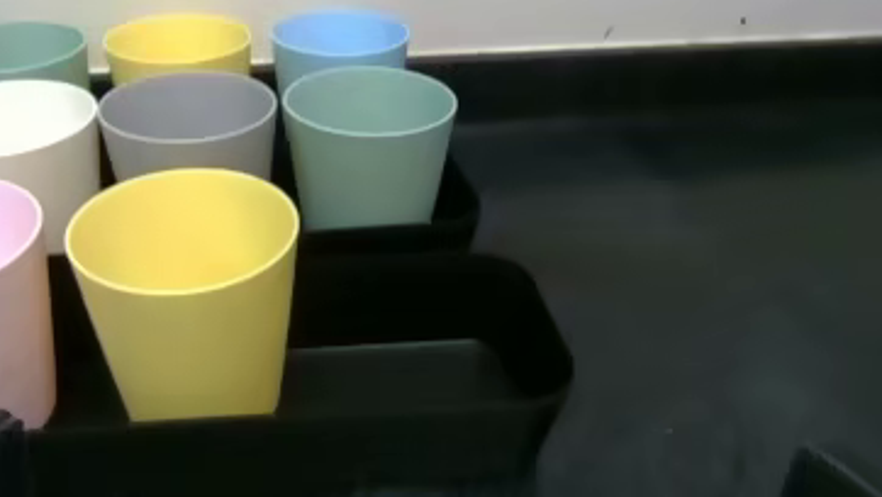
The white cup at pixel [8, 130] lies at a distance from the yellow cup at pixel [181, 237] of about 130 mm.
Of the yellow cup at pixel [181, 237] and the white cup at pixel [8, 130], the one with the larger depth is the white cup.
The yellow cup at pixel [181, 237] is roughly 63 mm across.
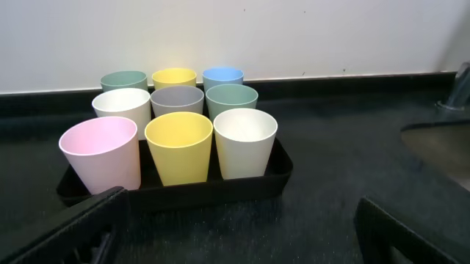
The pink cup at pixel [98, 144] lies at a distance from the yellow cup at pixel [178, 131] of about 96 mm.
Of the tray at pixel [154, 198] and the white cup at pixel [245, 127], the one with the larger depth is the white cup.
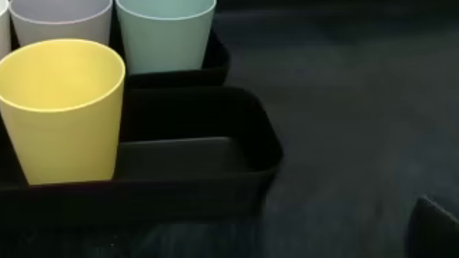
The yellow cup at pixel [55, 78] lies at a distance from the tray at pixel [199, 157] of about 117 mm.
